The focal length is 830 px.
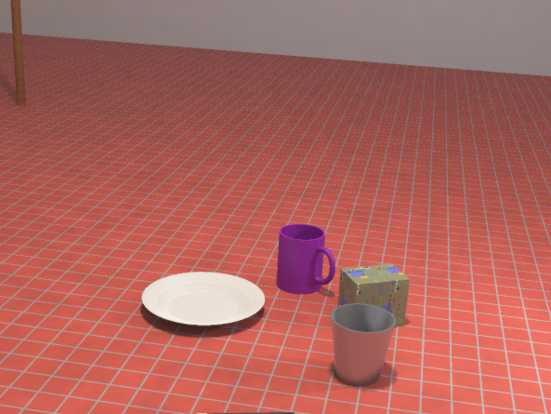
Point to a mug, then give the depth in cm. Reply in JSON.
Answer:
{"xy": [302, 260], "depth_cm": 138.8}

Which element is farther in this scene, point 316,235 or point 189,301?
point 316,235

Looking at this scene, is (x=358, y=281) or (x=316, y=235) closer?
(x=358, y=281)

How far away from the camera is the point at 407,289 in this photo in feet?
4.252

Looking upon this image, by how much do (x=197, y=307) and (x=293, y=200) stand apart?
23.42 inches

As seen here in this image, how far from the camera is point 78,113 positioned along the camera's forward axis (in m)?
2.566

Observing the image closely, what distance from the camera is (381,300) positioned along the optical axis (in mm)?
1286

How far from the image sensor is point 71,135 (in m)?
2.313

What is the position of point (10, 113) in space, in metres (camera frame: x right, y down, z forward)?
(-0.801, -0.284, 2.522)

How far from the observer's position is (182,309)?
4.347ft

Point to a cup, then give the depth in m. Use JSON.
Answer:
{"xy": [360, 347], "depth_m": 1.109}

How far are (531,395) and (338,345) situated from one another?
0.906 ft

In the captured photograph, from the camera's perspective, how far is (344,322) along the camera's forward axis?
1.177m

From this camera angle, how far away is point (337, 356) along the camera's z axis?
1.140 meters

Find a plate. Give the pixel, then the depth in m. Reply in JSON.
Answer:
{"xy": [203, 299], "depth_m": 1.364}

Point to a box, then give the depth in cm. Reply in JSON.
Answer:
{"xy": [375, 288], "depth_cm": 127.6}

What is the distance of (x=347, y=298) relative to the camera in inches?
51.17

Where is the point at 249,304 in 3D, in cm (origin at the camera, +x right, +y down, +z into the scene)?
(-4.2, 15.7, 133.5)

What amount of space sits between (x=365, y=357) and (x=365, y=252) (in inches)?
19.80

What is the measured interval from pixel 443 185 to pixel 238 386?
3.517ft

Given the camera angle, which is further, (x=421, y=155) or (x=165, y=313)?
(x=421, y=155)
